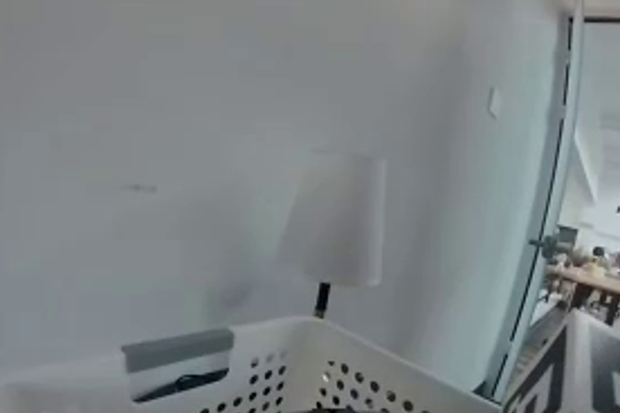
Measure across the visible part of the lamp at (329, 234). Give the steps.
Real size ≈ 13.2 cm
Edges: (287, 232), (381, 237)
Size in the image = √((381 − 287)² + (237 − 232)²) = 94 px
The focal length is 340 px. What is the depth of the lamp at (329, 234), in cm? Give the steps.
Distance from the camera = focal length × real size ÷ size in the image = 340 × 13.2 ÷ 94 = 47.7 cm
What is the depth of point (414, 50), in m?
0.686
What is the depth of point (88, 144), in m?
0.333
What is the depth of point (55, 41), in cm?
27.6
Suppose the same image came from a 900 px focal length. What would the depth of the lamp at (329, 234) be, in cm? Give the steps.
Distance from the camera = focal length × real size ÷ size in the image = 900 × 13.2 ÷ 94 = 126.4 cm
